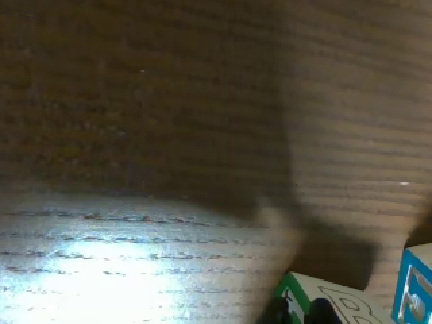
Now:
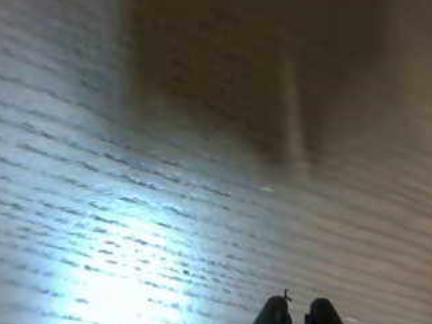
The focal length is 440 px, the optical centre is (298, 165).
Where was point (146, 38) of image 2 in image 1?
out of view
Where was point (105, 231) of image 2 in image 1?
out of view
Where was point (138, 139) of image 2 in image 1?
out of view
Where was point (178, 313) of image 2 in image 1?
out of view
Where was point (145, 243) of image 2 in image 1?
out of view
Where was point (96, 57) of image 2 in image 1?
out of view
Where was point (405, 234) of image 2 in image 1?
[221, 230]
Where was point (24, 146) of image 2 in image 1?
out of view
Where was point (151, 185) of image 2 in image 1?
out of view
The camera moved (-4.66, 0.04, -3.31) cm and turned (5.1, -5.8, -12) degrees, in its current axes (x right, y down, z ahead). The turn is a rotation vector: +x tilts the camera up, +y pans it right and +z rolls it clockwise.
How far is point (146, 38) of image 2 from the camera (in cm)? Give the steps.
Match in image 1: out of view, so can't triangulate
Estimated depth ≈ 10.3 cm
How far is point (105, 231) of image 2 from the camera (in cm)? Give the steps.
Match in image 1: out of view, so can't triangulate
Estimated depth ≈ 11.7 cm
